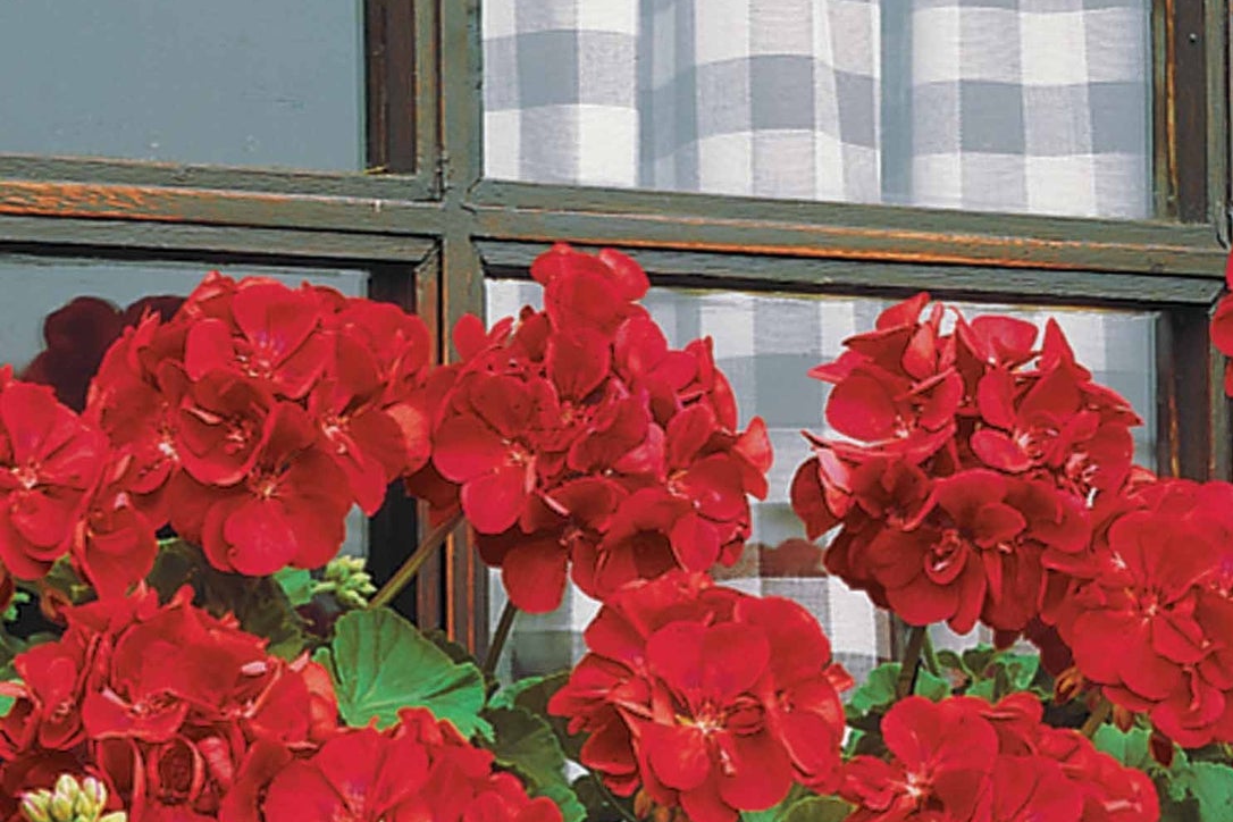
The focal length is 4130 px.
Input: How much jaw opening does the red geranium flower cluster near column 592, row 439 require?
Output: 0.12 meters
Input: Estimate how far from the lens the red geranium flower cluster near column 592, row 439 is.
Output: 1.46 meters
